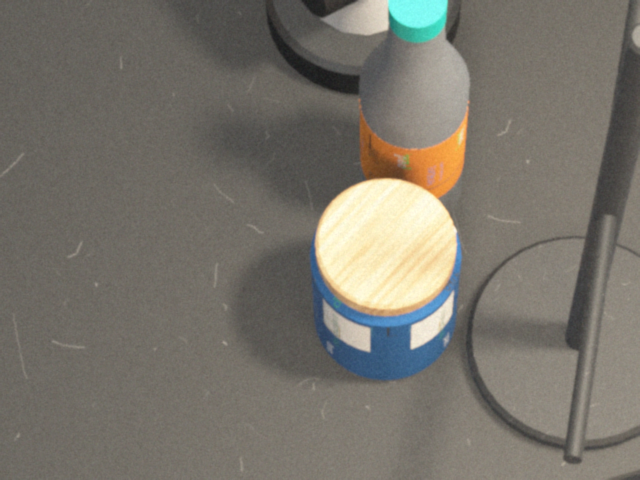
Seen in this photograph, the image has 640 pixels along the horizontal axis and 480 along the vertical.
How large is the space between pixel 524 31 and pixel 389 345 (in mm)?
251

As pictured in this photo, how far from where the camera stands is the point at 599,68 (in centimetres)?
147.6

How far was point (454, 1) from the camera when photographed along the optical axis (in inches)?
57.36

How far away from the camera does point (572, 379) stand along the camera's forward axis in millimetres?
1385

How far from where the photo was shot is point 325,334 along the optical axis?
4.521 feet

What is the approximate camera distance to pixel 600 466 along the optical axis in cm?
138.0

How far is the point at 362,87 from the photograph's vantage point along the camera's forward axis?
1.32 m

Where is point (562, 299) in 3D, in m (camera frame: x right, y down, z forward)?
(0.140, 0.034, 1.404)

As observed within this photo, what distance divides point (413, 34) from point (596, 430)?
0.901ft

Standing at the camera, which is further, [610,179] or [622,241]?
[622,241]

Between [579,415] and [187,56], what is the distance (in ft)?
1.44

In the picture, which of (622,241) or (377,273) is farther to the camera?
(622,241)

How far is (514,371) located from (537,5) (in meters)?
0.24

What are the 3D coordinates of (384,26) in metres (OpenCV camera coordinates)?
(0.038, -0.127, 1.445)

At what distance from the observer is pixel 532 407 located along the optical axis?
1.38m

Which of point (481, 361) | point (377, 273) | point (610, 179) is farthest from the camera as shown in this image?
point (481, 361)

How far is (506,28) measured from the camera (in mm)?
1488
